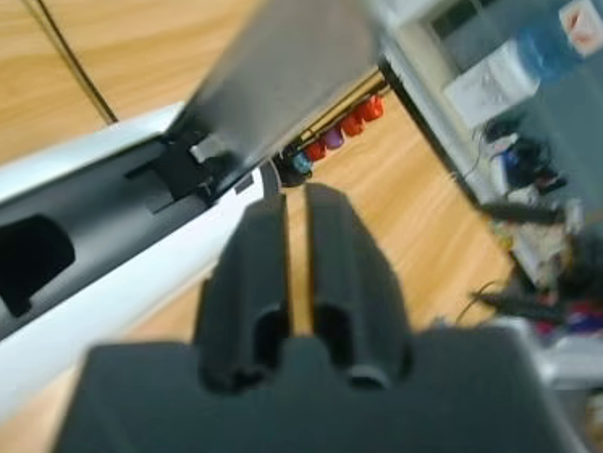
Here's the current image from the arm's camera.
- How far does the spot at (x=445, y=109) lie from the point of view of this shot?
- 238.4cm
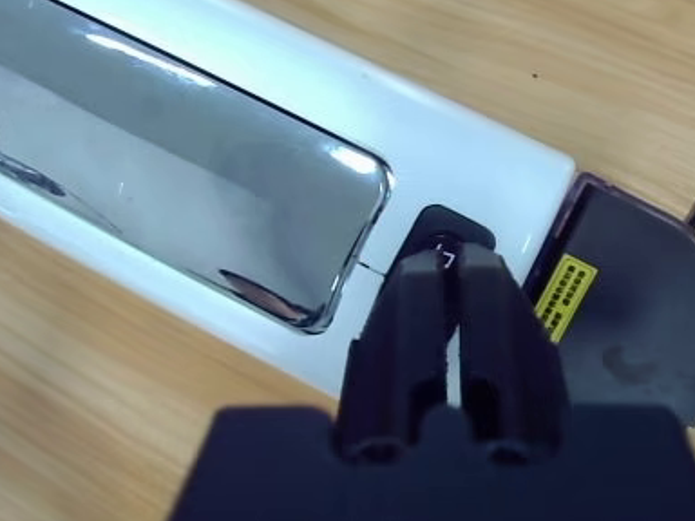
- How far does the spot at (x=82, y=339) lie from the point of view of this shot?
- 43.4cm
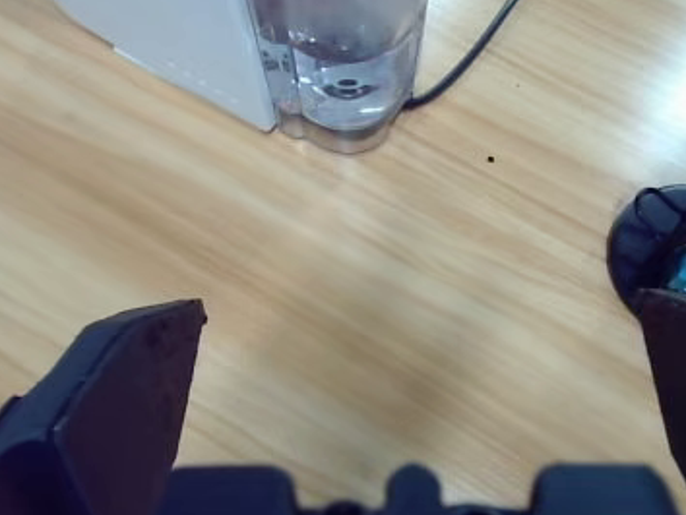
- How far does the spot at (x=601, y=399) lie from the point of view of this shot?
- 32.2cm
